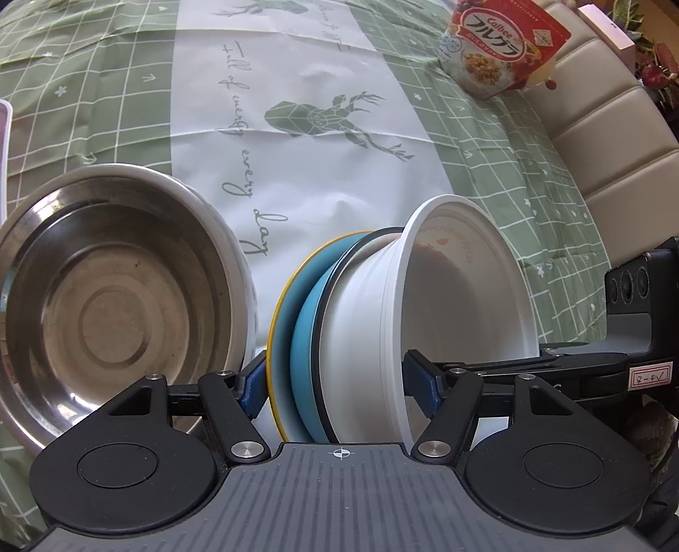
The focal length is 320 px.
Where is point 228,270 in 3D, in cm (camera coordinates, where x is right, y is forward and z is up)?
(-5.9, 16.2, 0.5)

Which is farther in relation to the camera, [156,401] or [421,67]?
[421,67]

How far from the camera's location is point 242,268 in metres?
0.17

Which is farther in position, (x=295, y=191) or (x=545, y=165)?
(x=545, y=165)

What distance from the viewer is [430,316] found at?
0.19 meters

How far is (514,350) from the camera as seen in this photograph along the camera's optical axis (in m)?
0.17

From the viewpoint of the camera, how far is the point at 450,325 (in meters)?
0.19

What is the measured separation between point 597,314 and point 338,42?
2.085ft

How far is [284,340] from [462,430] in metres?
0.08

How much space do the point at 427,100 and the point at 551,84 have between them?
0.52 metres

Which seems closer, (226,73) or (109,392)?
(109,392)

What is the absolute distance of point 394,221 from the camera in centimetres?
28.8

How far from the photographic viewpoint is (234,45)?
0.28 meters

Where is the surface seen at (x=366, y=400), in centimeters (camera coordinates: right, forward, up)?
(0.9, 10.3, -4.1)

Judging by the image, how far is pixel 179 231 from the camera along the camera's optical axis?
179 millimetres

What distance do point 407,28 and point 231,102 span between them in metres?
0.50

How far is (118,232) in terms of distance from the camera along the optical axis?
17.3 cm
